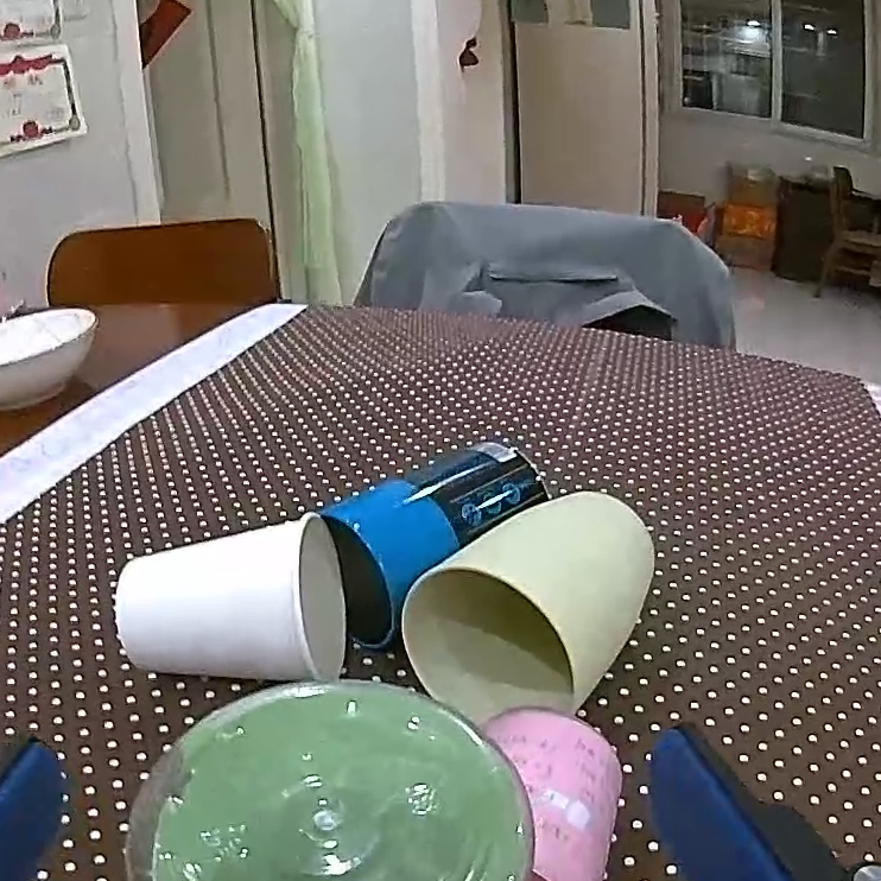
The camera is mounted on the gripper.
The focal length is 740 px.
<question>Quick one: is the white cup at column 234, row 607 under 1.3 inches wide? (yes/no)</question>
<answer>No.</answer>
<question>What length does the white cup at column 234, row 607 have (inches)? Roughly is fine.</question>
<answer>4</answer>
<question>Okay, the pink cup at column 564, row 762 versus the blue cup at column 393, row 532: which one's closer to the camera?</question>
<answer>pink cup</answer>
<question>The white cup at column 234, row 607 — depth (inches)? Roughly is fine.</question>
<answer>11</answer>
